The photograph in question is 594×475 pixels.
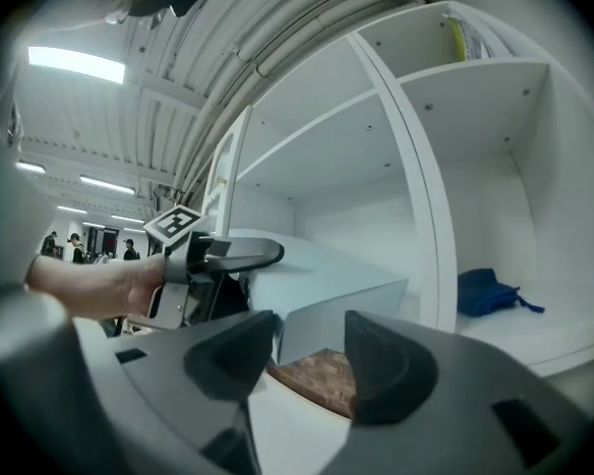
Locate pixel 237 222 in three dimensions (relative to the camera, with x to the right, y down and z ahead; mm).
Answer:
(-160, -41, 398)

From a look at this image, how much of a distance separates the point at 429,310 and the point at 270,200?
470 millimetres

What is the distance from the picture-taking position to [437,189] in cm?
10.1

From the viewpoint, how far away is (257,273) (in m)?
0.15

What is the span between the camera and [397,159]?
272 millimetres

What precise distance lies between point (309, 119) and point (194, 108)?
141.9 centimetres

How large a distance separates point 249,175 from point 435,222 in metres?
0.39

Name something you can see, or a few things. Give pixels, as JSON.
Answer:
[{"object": "box", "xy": [334, 282]}]

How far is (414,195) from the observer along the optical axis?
117 millimetres

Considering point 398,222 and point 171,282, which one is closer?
point 171,282

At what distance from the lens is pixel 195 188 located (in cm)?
258.9

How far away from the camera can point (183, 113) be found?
1263mm

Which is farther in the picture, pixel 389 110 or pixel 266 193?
pixel 266 193

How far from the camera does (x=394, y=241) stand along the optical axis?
1.063 feet

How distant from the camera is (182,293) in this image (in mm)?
135

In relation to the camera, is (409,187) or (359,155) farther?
(359,155)

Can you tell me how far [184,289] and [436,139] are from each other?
449 mm

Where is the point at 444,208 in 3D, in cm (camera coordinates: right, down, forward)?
(12.4, -2.5, 9.6)
